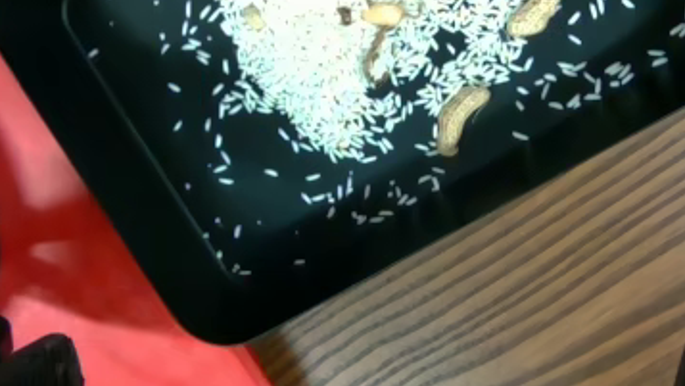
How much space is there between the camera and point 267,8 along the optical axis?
267mm

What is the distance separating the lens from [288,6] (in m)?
0.264

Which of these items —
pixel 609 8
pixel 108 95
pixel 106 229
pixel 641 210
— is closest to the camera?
pixel 609 8

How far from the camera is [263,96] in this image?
0.280 m

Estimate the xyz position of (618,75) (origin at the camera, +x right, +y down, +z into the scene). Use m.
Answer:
(0.116, -0.049, 0.251)

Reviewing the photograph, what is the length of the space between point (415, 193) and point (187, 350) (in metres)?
0.142

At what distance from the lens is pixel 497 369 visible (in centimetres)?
29.8

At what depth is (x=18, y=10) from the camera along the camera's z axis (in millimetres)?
264

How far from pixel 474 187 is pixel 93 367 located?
0.713 ft

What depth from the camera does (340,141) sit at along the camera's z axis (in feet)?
0.915

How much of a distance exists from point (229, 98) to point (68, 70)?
73 mm

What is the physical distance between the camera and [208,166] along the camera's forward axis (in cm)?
29.4

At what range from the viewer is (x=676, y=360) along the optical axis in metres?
0.281

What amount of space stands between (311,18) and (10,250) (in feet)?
0.643

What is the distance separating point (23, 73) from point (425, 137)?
0.560ft

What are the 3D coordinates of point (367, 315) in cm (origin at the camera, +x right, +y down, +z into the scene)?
(1.3, 5.8, 30.3)

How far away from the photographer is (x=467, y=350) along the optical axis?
298 millimetres

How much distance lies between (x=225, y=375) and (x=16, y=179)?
0.465 feet

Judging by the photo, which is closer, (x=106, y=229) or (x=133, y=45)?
(x=133, y=45)

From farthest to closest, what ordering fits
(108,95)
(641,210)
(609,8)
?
(108,95), (641,210), (609,8)

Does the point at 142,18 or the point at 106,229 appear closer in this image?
the point at 142,18

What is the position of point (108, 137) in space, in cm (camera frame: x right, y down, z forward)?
(-10.5, -2.6, 28.6)

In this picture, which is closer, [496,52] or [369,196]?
[496,52]
